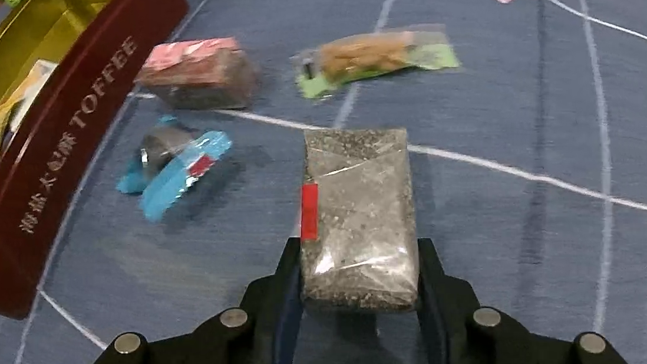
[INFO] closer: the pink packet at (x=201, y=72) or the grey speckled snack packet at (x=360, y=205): the grey speckled snack packet
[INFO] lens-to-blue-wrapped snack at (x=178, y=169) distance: 12.3 centimetres
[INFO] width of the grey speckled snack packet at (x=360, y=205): 3.4 centimetres
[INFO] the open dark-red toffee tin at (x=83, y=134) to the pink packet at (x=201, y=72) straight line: 8.4 centimetres
